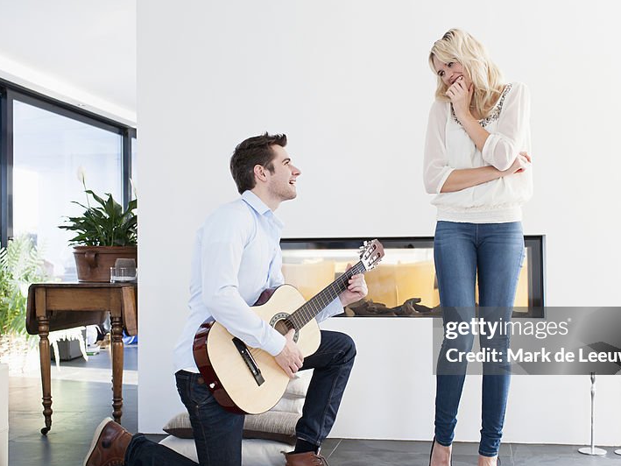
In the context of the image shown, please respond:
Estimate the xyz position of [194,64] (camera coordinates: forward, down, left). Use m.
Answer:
(3.36, -0.78, 0.54)

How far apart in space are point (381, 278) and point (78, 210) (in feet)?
14.9

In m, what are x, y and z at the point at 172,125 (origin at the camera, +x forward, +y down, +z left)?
(3.37, -0.50, 0.64)

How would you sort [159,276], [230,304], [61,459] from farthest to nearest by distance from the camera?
1. [159,276]
2. [61,459]
3. [230,304]

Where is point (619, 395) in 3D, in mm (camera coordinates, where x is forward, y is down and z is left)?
(2917, 678, -1289)

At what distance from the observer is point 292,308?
2280mm

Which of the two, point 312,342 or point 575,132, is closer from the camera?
point 312,342

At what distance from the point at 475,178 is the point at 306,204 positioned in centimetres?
106

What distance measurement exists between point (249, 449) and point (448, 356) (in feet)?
2.68

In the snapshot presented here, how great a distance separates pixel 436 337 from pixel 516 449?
561mm

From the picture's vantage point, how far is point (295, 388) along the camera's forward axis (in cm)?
286

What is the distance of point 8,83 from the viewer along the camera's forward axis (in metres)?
5.77

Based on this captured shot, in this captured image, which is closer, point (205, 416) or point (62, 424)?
point (205, 416)

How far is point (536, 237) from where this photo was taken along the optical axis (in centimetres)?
303

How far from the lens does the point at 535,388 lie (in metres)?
2.99

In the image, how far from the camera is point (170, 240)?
3338 mm

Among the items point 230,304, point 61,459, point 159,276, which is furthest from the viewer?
point 159,276

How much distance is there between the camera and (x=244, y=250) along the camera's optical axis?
2213mm

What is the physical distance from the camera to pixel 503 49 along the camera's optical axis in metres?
3.06

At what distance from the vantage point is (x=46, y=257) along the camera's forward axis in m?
6.61

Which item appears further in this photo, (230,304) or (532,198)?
(532,198)

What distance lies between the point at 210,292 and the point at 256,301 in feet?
0.65

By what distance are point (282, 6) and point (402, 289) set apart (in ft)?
4.57
